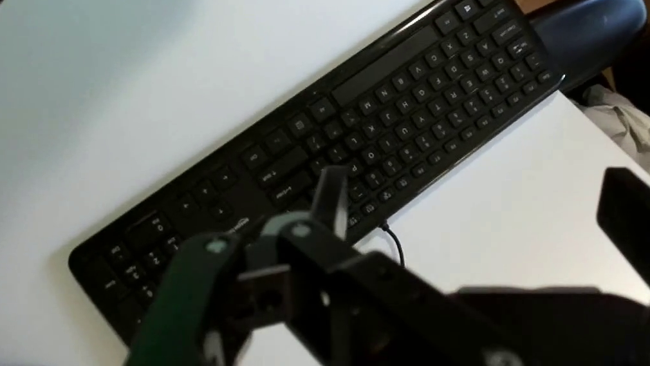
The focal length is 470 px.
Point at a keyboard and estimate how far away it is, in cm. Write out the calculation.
Position in the image: (439, 84)
Edges: (106, 319), (530, 27)
Apparent size = sqrt((530 - 106)^2 + (319 - 27)^2) = 515 px
Actual size ≈ 45.1 cm
Distance = focal length * actual size / apparent size = 470 * 45.1 / 515 = 41.2 cm
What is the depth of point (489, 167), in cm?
46.7
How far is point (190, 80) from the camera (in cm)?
41.1
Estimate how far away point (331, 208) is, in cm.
12.9
